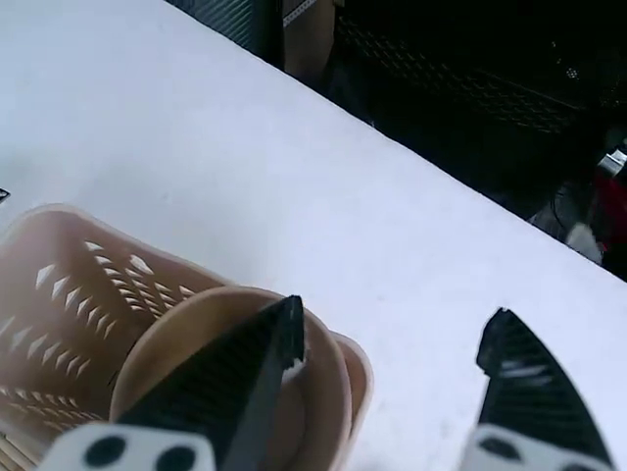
<question>What's the camera depth reading for the surface at (556, 287)? No need to be exact. Answer in a sentence.</question>
<answer>Seen from the camera, the surface at (556, 287) lies at a depth of 36cm.</answer>
<question>Which object, the surface at (227, 393) or the surface at (4, 310), has more distance to the camera? Answer in a sentence.</question>
<answer>Between the surface at (227, 393) and the surface at (4, 310), the object deeper in the scene is the surface at (4, 310).</answer>
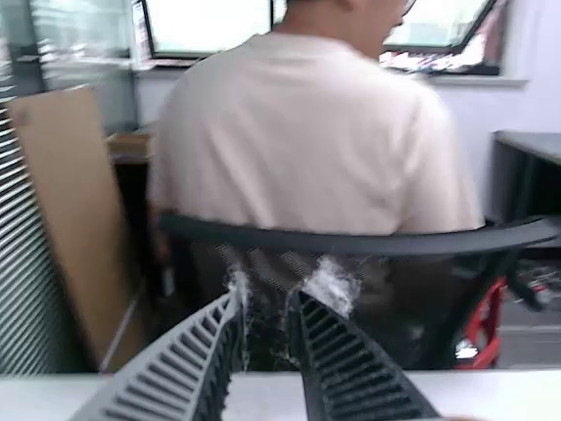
<question>What's the camera depth reading for the surface at (156, 371)? No need to be exact. Answer in a sentence.</question>
<answer>Seen from the camera, the surface at (156, 371) lies at a depth of 9cm.</answer>
<question>Which object, the surface at (59, 97) or the surface at (509, 379), has more distance to the camera? Answer in a sentence.</question>
<answer>Between the surface at (59, 97) and the surface at (509, 379), the object deeper in the scene is the surface at (59, 97).</answer>
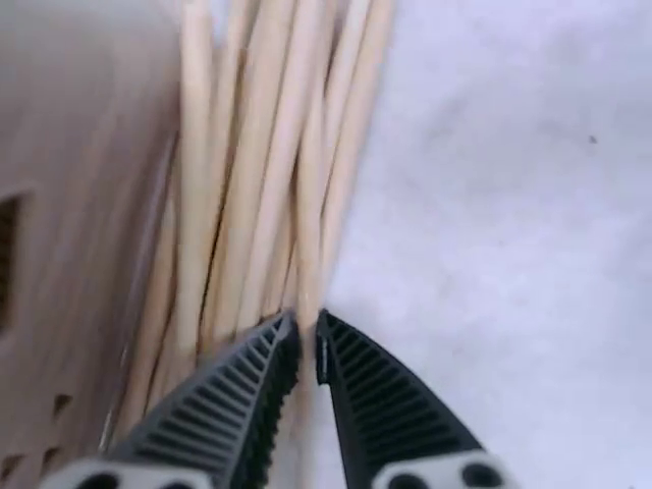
<question>What's the camera depth reading for the surface at (598, 172)? No need to be exact. Answer in a sentence.</question>
<answer>Seen from the camera, the surface at (598, 172) lies at a depth of 11cm.</answer>
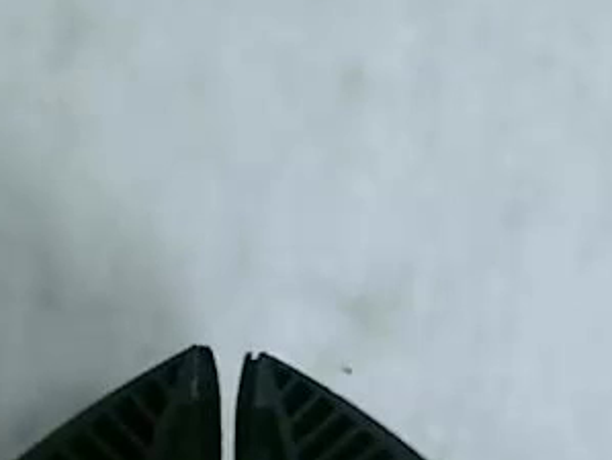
<question>What's the camera depth reading for the surface at (80, 217)? No need to be exact. Answer in a sentence.</question>
<answer>Seen from the camera, the surface at (80, 217) lies at a depth of 15cm.</answer>
